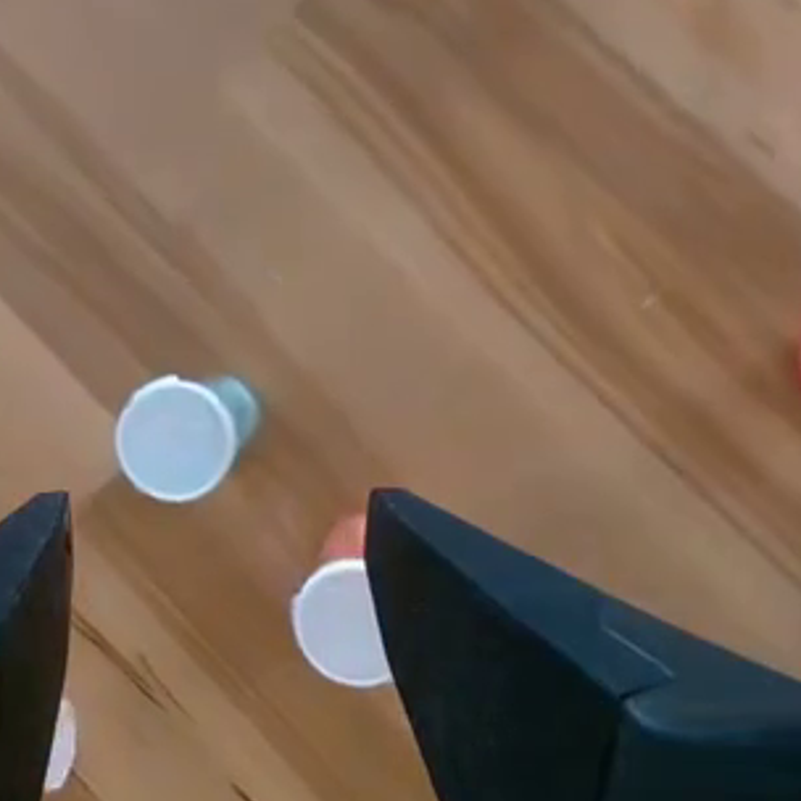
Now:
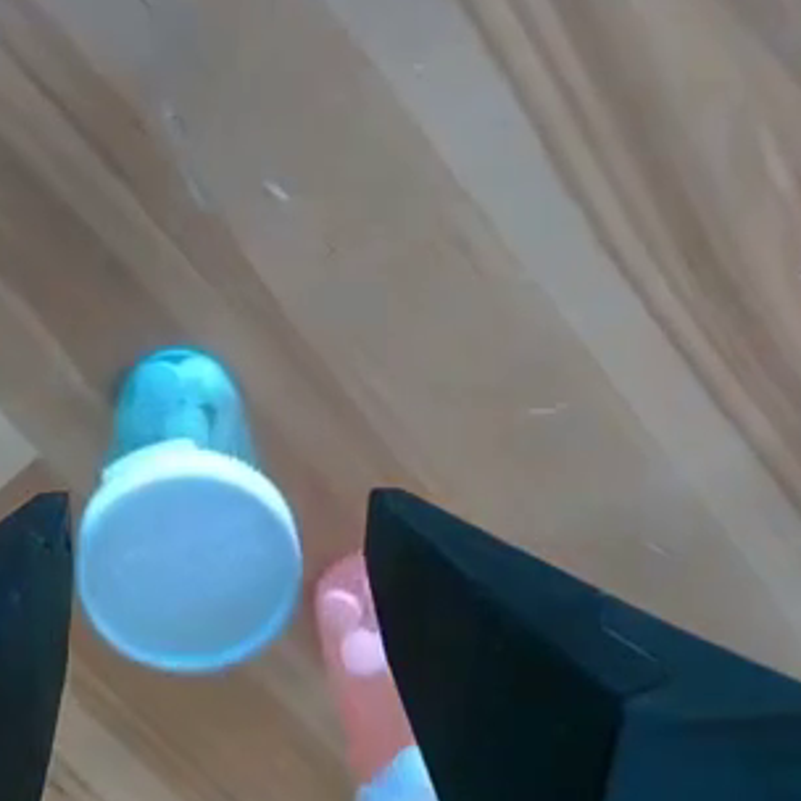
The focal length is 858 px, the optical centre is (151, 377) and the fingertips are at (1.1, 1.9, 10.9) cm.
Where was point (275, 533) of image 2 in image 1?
[216, 417]
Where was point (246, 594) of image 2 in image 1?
[210, 454]
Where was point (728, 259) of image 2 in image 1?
[585, 299]
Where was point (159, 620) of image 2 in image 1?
[161, 468]
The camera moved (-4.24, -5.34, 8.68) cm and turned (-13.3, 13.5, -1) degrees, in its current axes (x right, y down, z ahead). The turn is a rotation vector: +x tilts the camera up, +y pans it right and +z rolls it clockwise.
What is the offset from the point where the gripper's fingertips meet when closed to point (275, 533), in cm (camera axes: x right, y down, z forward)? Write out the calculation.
Match in image 1: (216, 417)
Lens distortion: small
Without the rotation = (216, 417) rotated by (13.3, -13.5, 1) degrees = (12, 214)
Shift in y = 214 - 533 = -319 px
Pixels from centre = 214 - 377 = -163 px
Depth = (focal length · move down - pixels from centre · move ahead) / shift = (858 · (-5.34) - (-163) · 8.68) / (-319) = (-4581.72 - (-1414.84)) / (-319) = -3166.88 / (-319) = 9.9 cm
Right of the camera = (x - centre x) · depth / focal length = (275 - 151) · 9.9 / 858 = 1.4 cm
Down from the camera = (y - centre y) · depth / focal length = (533 - 377) · 9.9 / 858 = 1.8 cm
Offset = (right, down, depth) - fingertips = (1.4, 1.8, 9.9) - (1.1, 1.9, 10.9) = (0.3, -0.1, -1.0) cm
Between the fingers? yes
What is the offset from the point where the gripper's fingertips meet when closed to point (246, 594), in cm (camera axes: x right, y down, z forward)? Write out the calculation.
Match in image 1: (210, 454)
Lens distortion: small
Without the rotation = (210, 454) rotated by (13.3, -13.5, 1) degrees = (6, 252)
Shift in y = 252 - 594 = -342 px
Pixels from centre = 252 - 377 = -125 px
Depth = (focal length · move down - pixels from centre · move ahead) / shift = (858 · (-5.34) - (-125) · 8.68) / (-342) = (-4581.72 - (-1085)) / (-342) = -3496.72 / (-342) = 10.2 cm
Right of the camera = (x - centre x) · depth / focal length = (246 - 151) · 10.2 / 858 = 1.1 cm
Down from the camera = (y - centre y) · depth / focal length = (594 - 377) · 10.2 / 858 = 2.6 cm
Offset = (right, down, depth) - fingertips = (1.1, 2.6, 10.2) - (1.1, 1.9, 10.9) = (0.0, 0.7, -0.7) cm
Between the fingers? yes
